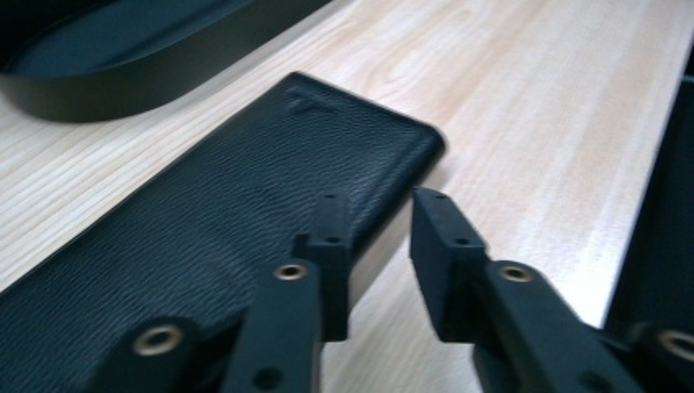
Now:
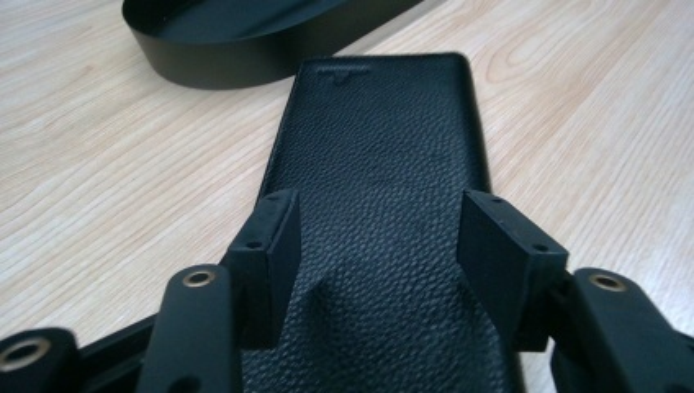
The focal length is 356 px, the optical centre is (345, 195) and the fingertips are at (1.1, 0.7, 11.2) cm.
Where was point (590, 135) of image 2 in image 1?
[455, 152]
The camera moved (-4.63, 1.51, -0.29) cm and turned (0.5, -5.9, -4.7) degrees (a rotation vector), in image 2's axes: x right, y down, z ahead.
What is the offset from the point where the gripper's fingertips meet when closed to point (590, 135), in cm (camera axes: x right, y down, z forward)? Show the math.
In image 1: (455, 152)
Lens distortion: small
Without the rotation = (455, 152) rotated by (-0.5, 5.9, 4.7) degrees = (500, 165)
Disparity in x = 500 − 590 = -90 px
Pixels from centre = 500 − 345 = 155 px
Depth = (focal length × move right − pixels from centre × move ahead) ÷ disparity = (356 × (-4.63) − 155 × (-0.29)) ÷ (-90) = (-1648.28 − (-44.95)) ÷ (-90) = -1603.33 ÷ (-90) = 17.8 cm
Right of the camera ≈ 12.4 cm
Down from the camera ≈ -3.1 cm
From the fingertips = (right, down, depth) − fingertips = (12.4, -3.1, 17.8) − (1.1, 0.7, 11.2) = (11.3, -3.8, 6.6) cm
Between the fingers? no
